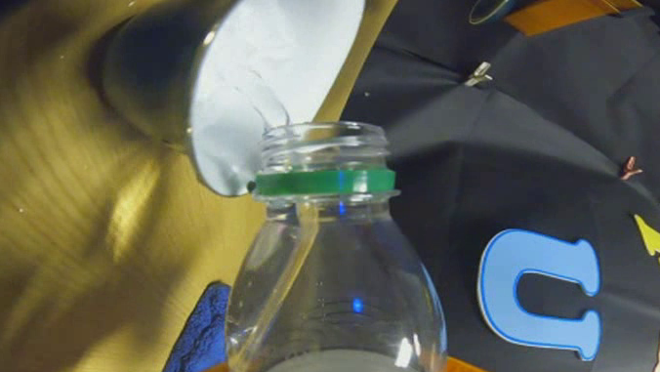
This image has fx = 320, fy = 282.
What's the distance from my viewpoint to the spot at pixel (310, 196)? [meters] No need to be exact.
The spot at pixel (310, 196) has a depth from the camera of 0.07 m.
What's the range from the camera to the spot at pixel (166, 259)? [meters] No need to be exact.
The range from the camera to the spot at pixel (166, 259) is 0.12 m.
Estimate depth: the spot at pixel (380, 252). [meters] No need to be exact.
The range from the camera to the spot at pixel (380, 252) is 0.07 m.
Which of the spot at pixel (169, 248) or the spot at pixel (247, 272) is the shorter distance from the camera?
Checking the spot at pixel (169, 248) against the spot at pixel (247, 272), the one with less depth is the spot at pixel (247, 272).
